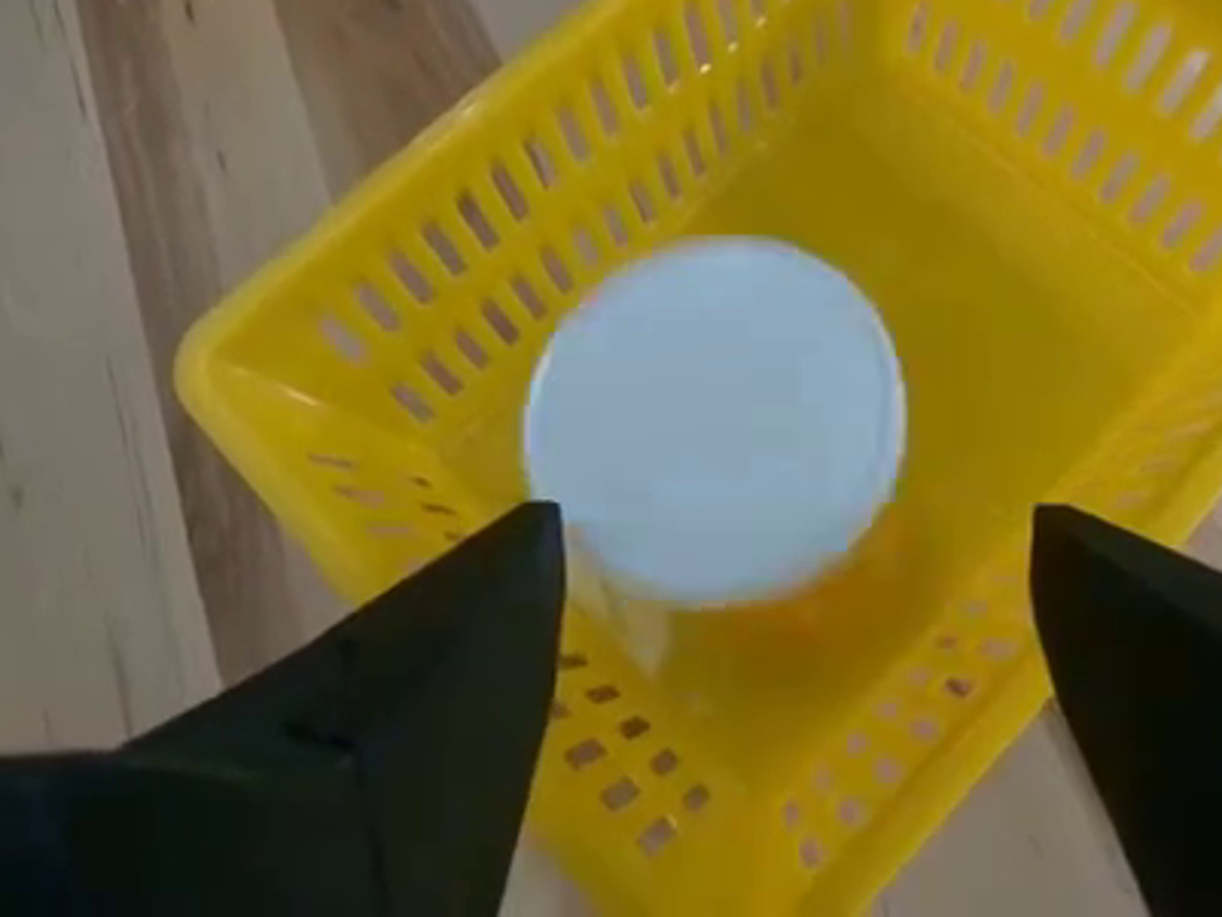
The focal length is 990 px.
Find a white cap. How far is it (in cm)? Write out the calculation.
Pixel: (717, 382)
Edge pixels: (594, 296), (846, 548)
Span in pixels = √((846 - 594)² + (548 - 296)²) = 356 px
Actual span ≈ 4.3 cm
Depth = focal length × actual span / span in pixels = 990 × 4.3 / 356 = 12.0 cm
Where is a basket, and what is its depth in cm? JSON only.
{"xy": [927, 74], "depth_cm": 20.0}
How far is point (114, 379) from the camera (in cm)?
19.8
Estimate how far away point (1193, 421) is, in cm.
14.3
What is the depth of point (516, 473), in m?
0.184
